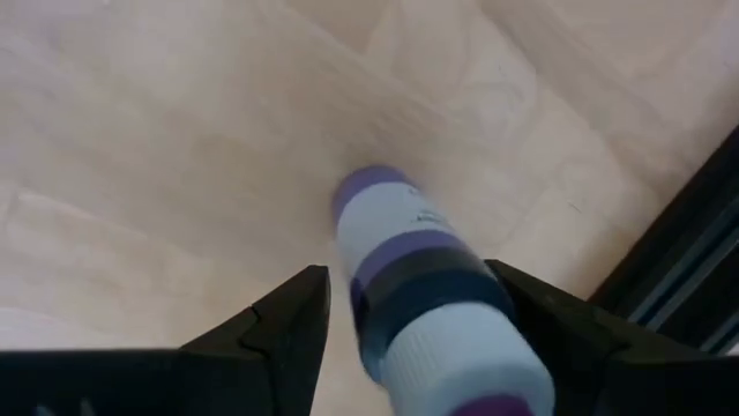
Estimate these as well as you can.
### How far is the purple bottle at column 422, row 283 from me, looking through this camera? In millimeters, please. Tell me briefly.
76 millimetres or so.

